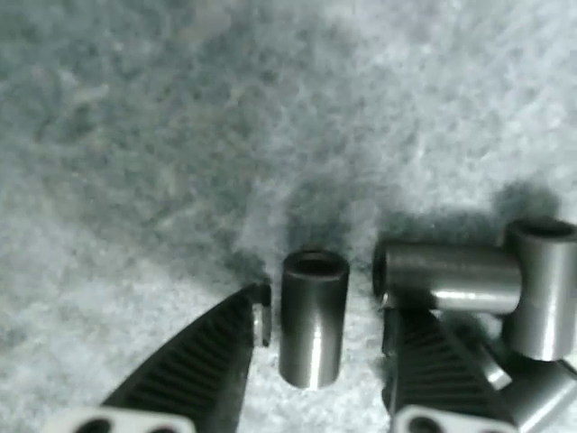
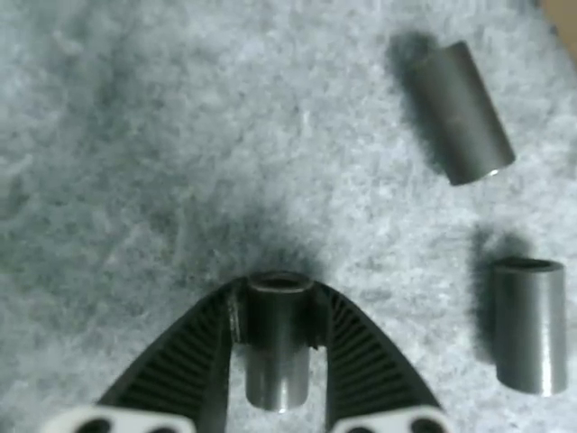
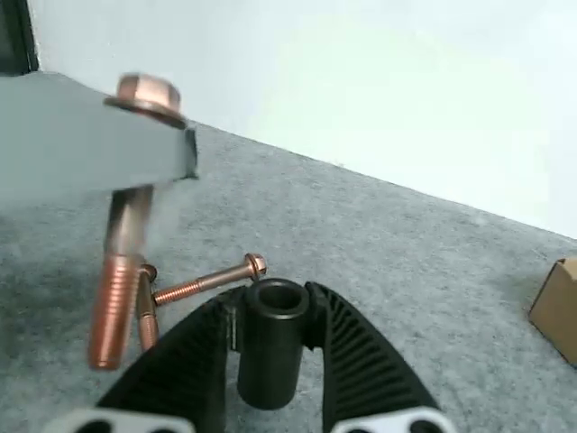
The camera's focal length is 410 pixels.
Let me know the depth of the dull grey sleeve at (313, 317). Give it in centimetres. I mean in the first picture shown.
~11.0 centimeters.
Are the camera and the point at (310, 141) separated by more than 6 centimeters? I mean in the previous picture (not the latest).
Yes.
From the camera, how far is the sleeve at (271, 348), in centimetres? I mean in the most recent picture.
~11.4 centimeters.
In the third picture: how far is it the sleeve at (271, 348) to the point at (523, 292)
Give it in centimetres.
~26.3 centimeters.
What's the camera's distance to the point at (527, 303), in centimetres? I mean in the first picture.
~10.6 centimeters.
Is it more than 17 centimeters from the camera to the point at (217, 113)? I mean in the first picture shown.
No.
